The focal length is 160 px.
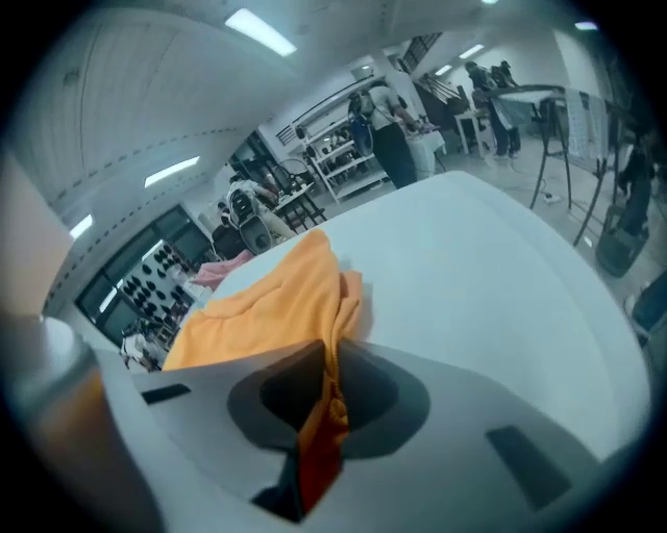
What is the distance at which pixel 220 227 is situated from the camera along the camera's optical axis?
7.682 ft

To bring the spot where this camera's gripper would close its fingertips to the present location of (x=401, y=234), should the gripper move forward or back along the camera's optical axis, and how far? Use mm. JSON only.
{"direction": "forward", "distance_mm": 77}

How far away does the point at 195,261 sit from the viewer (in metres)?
3.390

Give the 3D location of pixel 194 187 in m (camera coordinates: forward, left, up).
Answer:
(3.352, 3.932, 2.170)

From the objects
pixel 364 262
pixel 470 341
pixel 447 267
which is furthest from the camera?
pixel 364 262

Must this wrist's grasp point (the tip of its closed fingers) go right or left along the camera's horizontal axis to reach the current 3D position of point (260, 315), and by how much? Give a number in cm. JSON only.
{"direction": "left", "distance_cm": 6.4}

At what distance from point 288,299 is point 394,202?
0.237 m

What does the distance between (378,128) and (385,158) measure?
35.9 centimetres

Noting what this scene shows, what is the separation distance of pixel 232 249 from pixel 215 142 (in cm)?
263.0

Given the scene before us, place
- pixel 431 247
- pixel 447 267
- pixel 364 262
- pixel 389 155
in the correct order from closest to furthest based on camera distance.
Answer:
pixel 447 267 < pixel 431 247 < pixel 364 262 < pixel 389 155

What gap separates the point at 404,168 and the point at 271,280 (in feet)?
6.609

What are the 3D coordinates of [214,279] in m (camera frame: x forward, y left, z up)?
(1.480, 1.294, -0.170)

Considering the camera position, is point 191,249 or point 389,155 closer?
point 389,155

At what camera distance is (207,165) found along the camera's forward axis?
3.047m

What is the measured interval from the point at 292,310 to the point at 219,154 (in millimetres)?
4960

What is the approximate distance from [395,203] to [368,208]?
5.8cm

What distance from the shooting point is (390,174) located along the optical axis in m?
1.729

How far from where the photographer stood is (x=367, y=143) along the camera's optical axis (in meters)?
1.360

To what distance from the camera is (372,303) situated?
135 mm

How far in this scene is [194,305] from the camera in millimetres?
2922

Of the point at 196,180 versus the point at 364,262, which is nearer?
the point at 364,262

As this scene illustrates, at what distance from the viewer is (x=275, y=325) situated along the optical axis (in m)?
0.132

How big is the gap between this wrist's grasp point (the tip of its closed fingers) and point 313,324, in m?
0.015

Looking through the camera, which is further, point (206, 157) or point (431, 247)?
point (206, 157)

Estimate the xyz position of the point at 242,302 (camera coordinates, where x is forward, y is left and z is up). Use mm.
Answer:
(178, 113, -48)

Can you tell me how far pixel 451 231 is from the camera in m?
0.140

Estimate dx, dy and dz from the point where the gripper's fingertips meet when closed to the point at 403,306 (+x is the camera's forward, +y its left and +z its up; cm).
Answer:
(0.9, -6.3, 1.9)
